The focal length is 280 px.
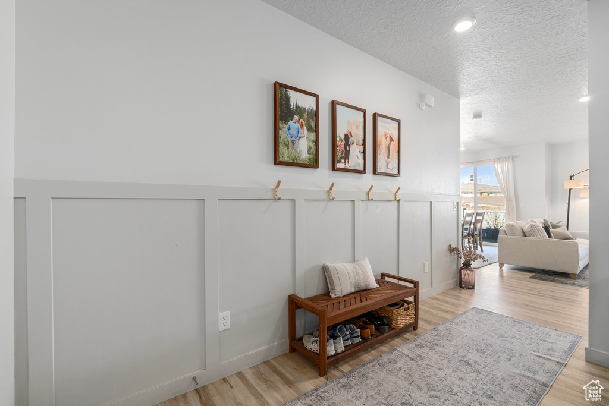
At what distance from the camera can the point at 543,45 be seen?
2.46 m

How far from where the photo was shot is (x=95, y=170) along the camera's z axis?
142cm

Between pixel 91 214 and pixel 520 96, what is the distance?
15.4 ft

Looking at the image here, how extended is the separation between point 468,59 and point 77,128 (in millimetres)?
3159

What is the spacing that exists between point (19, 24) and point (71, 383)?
5.48ft

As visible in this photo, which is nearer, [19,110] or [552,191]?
[19,110]

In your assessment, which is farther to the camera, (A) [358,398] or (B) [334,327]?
(B) [334,327]

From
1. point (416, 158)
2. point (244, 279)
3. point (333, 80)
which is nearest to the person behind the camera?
point (244, 279)

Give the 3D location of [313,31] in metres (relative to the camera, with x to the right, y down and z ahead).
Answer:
(0.07, -1.37, 2.24)

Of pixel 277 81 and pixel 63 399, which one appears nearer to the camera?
pixel 63 399

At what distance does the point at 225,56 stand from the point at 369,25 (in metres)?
1.19

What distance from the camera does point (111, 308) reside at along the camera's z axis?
1.45 meters

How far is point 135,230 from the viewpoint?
1519 mm

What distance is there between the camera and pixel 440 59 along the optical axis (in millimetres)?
2711

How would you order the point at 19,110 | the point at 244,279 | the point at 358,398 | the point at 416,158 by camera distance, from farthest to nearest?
the point at 416,158 > the point at 244,279 > the point at 358,398 > the point at 19,110

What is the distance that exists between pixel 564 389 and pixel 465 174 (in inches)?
288

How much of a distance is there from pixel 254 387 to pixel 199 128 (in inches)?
63.1

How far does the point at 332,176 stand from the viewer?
2.38m

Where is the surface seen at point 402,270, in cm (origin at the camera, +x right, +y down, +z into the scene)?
(102, 71, 292)

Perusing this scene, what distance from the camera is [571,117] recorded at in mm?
4598

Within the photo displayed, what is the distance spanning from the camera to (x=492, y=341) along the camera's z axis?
222 cm

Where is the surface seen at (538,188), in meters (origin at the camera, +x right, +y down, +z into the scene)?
(5.60, -0.34, 6.71)

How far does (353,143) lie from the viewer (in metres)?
2.51
